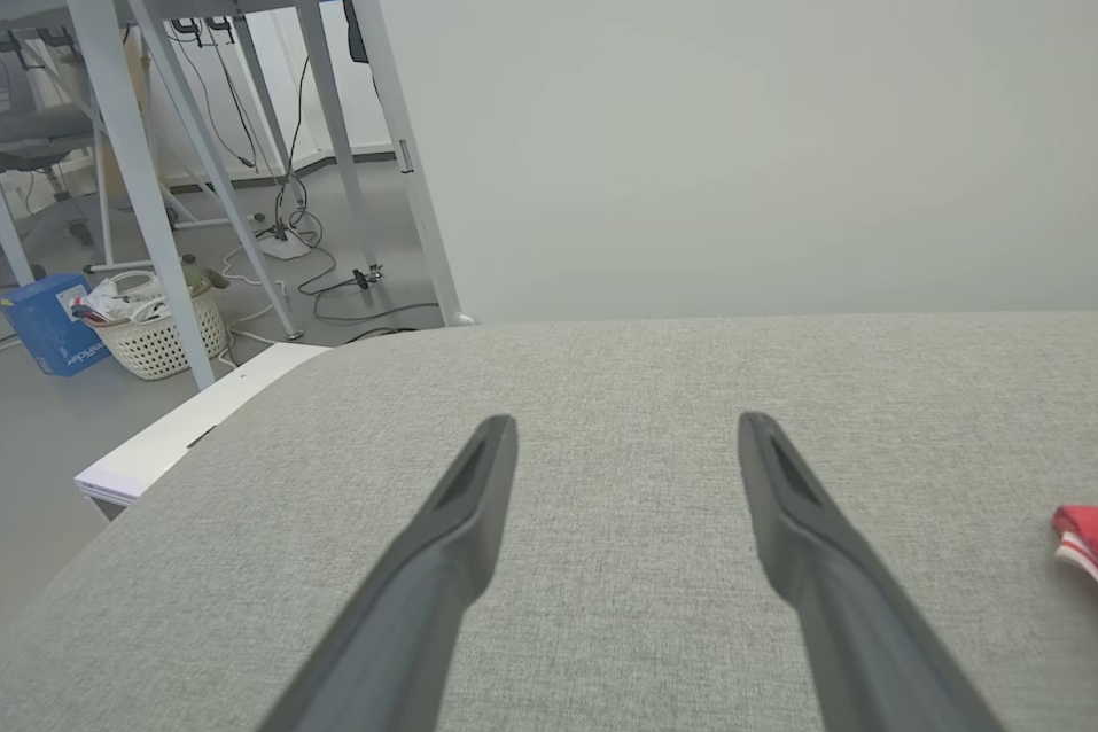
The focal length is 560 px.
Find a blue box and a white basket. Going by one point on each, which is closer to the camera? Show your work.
Blue box: at (67, 348), depth ≈ 135.7 cm
White basket: at (142, 342), depth ≈ 121.9 cm
Depths: 121.9 < 135.7
Closer: white basket
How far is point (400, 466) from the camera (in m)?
0.30
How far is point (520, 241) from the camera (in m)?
0.66
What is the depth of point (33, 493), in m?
1.03
